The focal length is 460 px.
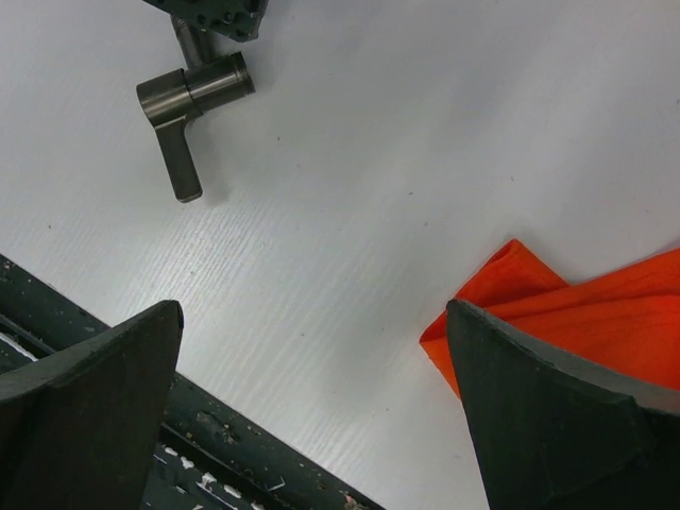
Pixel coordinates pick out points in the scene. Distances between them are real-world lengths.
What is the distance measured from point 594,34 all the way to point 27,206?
1.206 ft

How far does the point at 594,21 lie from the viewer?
27.8cm

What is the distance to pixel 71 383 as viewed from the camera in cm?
8.1

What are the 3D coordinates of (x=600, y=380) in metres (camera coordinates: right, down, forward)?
(0.046, 0.022, 0.084)

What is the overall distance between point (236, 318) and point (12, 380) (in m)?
0.205

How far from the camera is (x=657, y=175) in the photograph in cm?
27.8

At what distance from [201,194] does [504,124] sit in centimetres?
18.9

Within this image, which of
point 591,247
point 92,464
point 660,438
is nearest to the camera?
point 660,438

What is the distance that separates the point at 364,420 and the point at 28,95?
0.299 meters

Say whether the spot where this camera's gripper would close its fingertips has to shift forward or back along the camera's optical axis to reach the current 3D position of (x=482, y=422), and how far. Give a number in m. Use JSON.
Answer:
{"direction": "back", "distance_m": 0.029}

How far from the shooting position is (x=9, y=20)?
0.285 meters

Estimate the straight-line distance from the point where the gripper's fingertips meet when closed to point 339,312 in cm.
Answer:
13.5

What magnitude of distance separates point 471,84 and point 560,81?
0.052 m

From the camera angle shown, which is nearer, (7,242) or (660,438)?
(660,438)

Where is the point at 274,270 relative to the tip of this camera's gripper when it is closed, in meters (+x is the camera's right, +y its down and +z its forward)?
(-0.031, -0.008, 0.134)

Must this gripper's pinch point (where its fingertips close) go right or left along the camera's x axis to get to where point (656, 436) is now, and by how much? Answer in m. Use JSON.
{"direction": "right", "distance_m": 0.049}

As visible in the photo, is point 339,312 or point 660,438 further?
point 339,312

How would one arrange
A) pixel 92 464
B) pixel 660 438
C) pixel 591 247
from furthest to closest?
pixel 591 247
pixel 92 464
pixel 660 438

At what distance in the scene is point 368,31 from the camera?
281mm

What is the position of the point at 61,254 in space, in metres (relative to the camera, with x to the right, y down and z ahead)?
(-0.180, 0.000, 0.286)

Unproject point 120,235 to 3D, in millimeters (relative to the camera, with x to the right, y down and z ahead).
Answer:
(-140, -12, 285)

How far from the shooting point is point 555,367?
91 mm

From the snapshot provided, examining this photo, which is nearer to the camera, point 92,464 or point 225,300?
point 92,464

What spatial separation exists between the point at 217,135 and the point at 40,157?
0.385ft

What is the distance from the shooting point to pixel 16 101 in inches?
11.25

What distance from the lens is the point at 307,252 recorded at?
0.929 ft

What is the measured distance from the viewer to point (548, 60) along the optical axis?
0.916 feet
